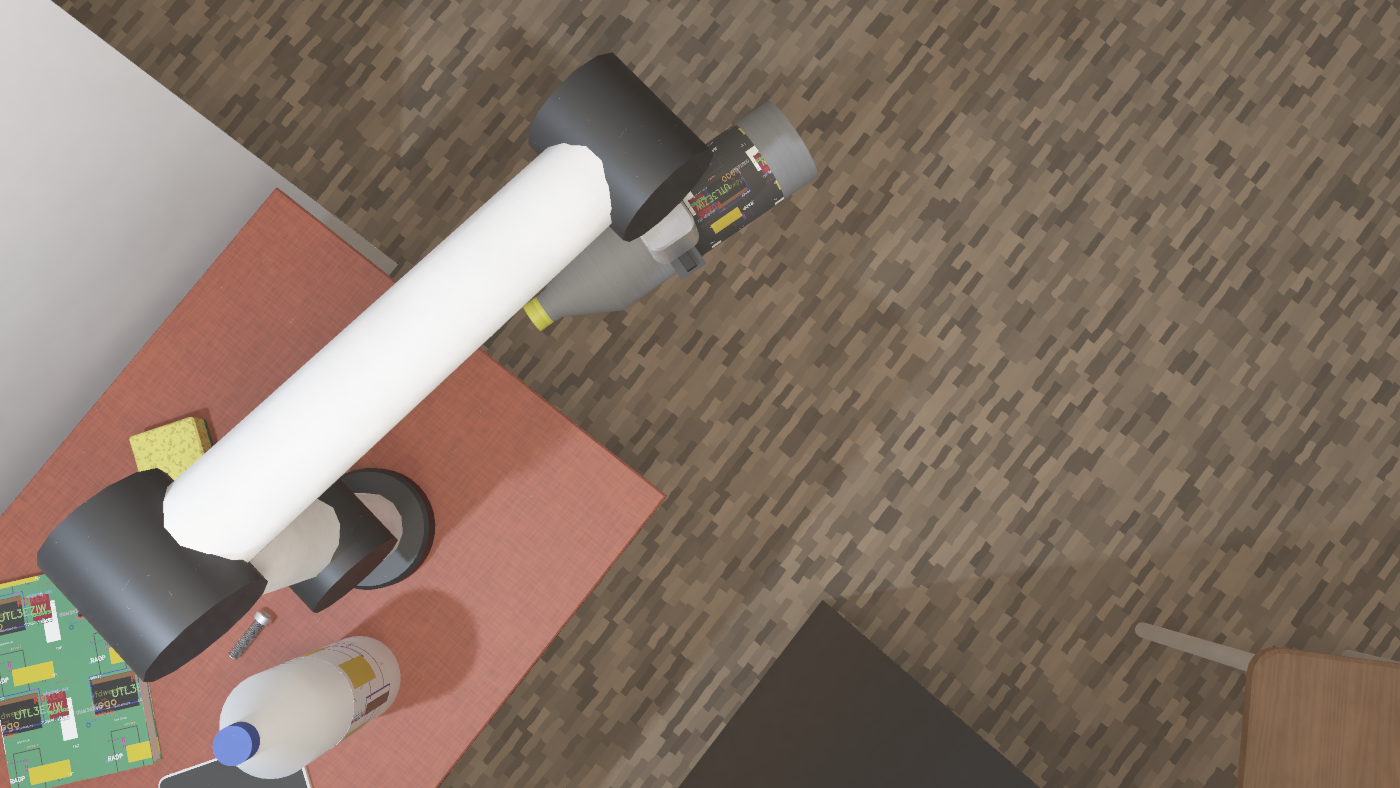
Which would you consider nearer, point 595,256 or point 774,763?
point 595,256

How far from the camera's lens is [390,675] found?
3.681 ft

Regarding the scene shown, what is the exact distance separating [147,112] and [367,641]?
618 millimetres

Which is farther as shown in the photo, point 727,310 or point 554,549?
point 727,310

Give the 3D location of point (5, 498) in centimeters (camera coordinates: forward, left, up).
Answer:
(147.8, 92.5, -13.9)

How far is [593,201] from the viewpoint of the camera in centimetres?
79.4

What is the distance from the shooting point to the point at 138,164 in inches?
49.11

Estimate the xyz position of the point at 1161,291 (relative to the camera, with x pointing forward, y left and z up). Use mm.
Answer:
(2107, -876, 195)

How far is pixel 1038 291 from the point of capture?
2.11 m

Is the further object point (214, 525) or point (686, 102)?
point (686, 102)

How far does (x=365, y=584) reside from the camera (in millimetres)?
1130

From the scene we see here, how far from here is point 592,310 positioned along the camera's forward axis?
1.08 metres

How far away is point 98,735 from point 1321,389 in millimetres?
2055

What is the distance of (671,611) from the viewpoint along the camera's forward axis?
6.741 ft

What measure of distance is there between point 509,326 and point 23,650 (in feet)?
3.58

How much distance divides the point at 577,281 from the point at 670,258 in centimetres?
11.2

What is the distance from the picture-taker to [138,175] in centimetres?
126.1

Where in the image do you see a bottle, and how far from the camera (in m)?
[717, 208], 1.054 m
